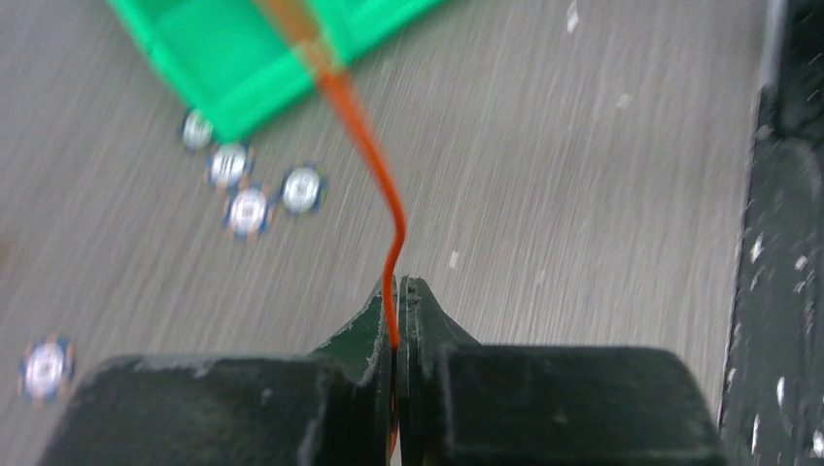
### How big is the sideways gap from the hand to the poker chip seen at (47, 364), and which way? Measure in millimeters.
Left by 260 mm.

### How big is the sideways gap from the hand to the green tray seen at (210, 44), and which way? Measure in millimeters.
Left by 174 mm.

### After a 20 mm push forward along its pointing axis, is the end effector still shy of the poker chip seen at (47, 364)?
Yes.

### In the direction the gripper is pointing, how far off is the green tray? Measure in millimeters.
283 mm.

